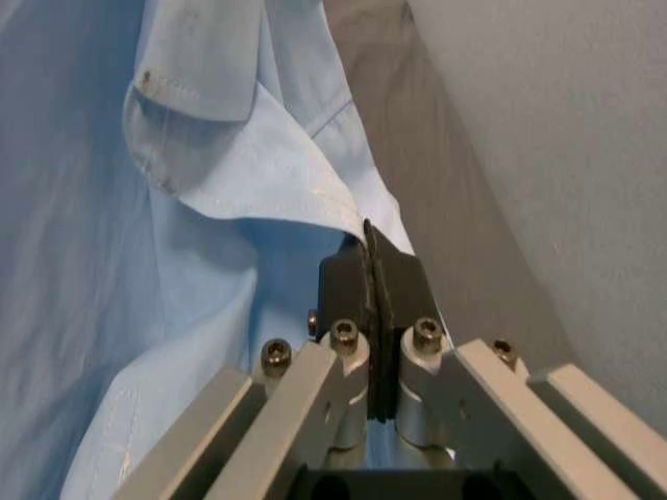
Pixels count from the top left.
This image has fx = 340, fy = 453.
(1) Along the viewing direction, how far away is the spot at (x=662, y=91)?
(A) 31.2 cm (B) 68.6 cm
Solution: A
